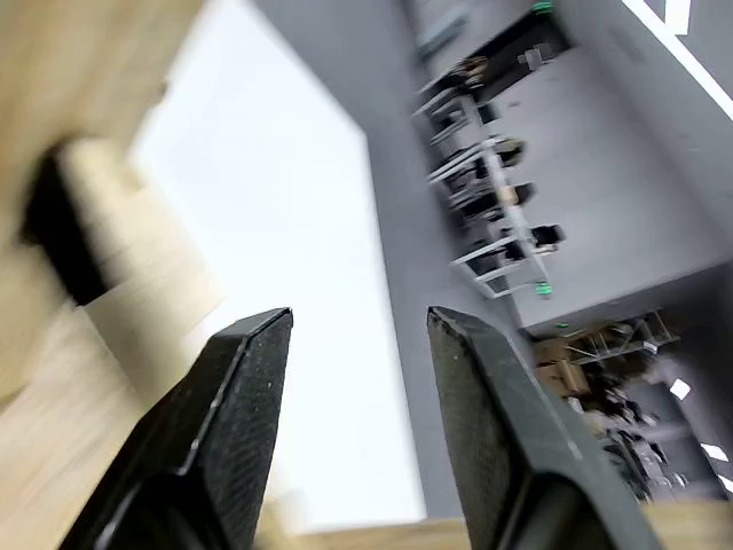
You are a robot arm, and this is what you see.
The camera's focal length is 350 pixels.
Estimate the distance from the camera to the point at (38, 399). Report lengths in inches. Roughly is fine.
6

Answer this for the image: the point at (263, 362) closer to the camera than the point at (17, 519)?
Yes

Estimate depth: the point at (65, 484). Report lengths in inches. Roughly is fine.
6

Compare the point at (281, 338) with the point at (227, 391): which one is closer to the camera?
point at (227, 391)

